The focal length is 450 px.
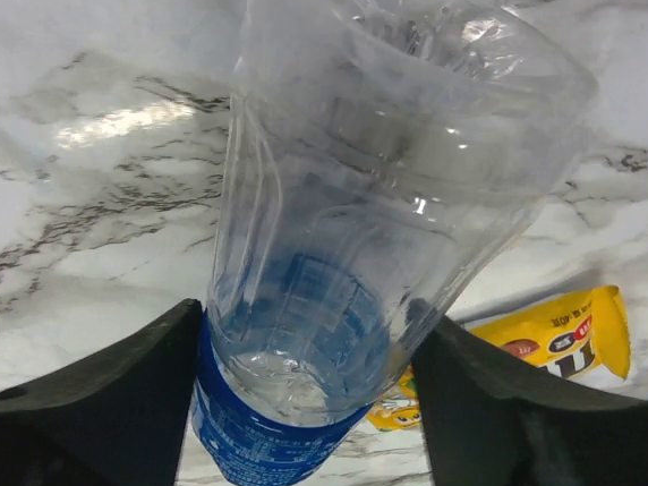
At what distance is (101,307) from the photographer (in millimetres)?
185

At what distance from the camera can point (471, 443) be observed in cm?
8.1

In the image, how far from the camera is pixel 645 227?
15.9 cm

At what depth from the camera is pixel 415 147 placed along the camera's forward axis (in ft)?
0.422

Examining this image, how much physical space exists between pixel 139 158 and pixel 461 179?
99 millimetres

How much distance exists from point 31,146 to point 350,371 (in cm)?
11.6

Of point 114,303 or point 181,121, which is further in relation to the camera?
point 114,303

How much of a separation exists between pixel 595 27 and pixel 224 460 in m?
0.158

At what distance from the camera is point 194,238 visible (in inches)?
6.26

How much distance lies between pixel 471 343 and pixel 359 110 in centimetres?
6.7

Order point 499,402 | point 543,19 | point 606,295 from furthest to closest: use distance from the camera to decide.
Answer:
point 606,295 > point 543,19 > point 499,402

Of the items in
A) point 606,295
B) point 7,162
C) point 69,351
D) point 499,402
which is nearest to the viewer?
point 499,402

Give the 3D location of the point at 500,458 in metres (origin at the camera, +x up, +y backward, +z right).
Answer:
(-0.033, -0.068, 0.027)

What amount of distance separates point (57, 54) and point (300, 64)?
63 mm

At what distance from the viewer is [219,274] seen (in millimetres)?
169

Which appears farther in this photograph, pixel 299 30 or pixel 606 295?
pixel 606 295

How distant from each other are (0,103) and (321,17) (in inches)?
3.64

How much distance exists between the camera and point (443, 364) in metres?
0.098

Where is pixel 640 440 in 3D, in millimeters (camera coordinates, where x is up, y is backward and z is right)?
(-19, -43, 31)

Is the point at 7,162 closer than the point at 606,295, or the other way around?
the point at 7,162

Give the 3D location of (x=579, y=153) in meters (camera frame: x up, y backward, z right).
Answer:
(0.028, -0.137, 0.079)

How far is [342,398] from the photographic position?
0.125 metres

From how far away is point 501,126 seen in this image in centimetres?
12.8
